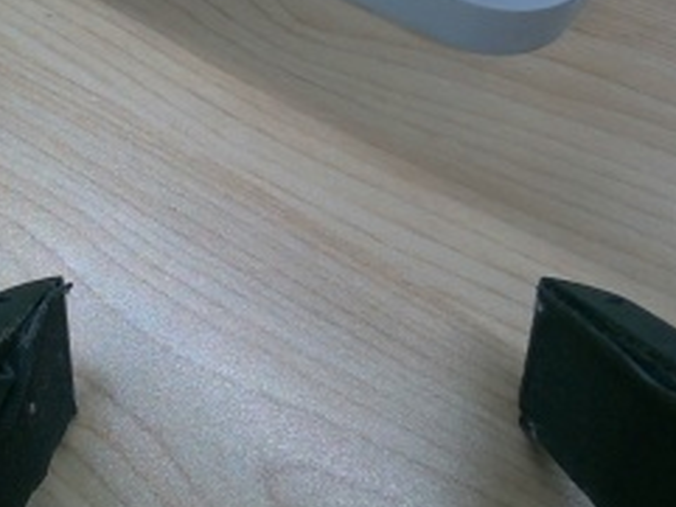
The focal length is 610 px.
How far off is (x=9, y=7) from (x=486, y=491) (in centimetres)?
15.1

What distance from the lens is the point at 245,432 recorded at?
0.320 feet

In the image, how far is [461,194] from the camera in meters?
0.129

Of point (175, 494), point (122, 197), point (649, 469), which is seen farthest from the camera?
point (122, 197)

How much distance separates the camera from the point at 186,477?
92 millimetres

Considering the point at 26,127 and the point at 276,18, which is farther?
the point at 276,18

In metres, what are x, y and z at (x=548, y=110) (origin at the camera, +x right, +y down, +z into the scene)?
(0.046, -0.032, 0.144)

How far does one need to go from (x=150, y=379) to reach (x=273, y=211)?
4.1 centimetres

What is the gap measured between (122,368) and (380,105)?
80 mm

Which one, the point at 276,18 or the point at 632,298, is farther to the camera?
the point at 276,18

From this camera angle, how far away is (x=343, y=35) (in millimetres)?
150

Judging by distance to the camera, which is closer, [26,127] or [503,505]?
[503,505]

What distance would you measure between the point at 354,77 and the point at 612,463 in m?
0.098

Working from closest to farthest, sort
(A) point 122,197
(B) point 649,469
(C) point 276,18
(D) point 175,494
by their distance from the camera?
(B) point 649,469
(D) point 175,494
(A) point 122,197
(C) point 276,18

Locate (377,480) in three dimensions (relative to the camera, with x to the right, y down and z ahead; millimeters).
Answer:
(6, 36, 97)

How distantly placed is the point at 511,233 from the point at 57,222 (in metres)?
0.089

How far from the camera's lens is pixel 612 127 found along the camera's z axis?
0.144 m

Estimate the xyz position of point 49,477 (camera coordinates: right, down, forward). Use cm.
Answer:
(-4.5, 3.6, 8.9)

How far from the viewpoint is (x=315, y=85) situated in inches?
5.52

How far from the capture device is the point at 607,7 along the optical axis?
0.544ft

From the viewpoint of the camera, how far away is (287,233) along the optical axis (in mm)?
118

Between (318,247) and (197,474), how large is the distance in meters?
0.047

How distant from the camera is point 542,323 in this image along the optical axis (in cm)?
8.6
